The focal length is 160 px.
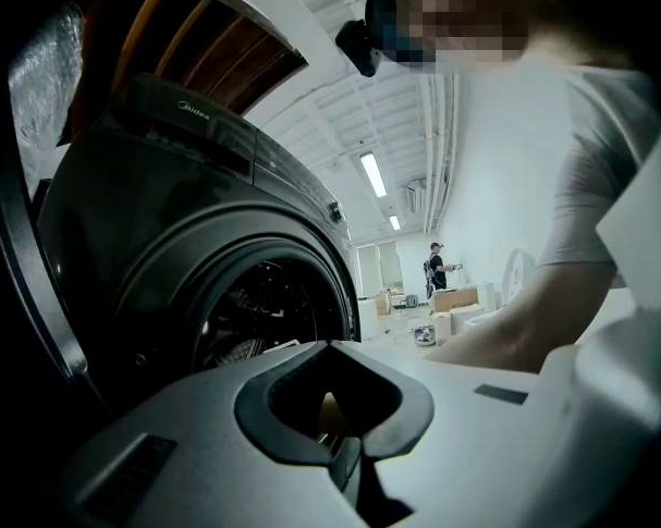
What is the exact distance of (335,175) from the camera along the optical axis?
2.782 m

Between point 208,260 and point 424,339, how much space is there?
244.6 centimetres

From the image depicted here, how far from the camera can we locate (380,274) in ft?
18.333

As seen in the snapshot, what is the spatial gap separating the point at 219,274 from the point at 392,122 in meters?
2.610

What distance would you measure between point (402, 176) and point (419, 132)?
1.136 meters

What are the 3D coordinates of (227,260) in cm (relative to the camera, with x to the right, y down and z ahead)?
(-11.0, -0.3, 15.8)

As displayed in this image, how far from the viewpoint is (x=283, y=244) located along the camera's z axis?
0.244m

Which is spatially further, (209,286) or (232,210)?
(232,210)

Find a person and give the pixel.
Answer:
(436, 264)

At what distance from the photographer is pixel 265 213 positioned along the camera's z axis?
0.211 meters

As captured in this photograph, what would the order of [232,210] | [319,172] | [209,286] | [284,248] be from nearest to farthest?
1. [209,286]
2. [232,210]
3. [284,248]
4. [319,172]

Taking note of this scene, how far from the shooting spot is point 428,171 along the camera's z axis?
7.277ft

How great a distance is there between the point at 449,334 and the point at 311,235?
7.548 feet

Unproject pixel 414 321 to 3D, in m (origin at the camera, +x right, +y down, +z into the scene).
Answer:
(1.848, 1.270, 3.317)

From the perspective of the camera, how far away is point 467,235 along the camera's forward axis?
251.8 centimetres

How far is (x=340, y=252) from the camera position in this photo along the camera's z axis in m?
0.396

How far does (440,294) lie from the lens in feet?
7.194

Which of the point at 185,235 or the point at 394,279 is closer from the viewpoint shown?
the point at 185,235
